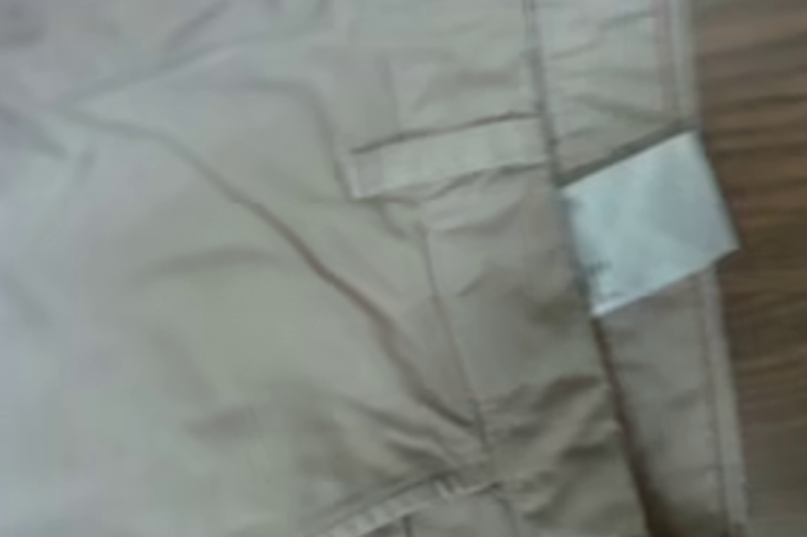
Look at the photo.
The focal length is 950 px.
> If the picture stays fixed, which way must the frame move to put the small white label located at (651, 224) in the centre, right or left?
right
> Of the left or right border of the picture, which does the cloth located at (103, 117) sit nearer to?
left
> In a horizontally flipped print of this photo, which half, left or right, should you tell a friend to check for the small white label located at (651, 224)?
left
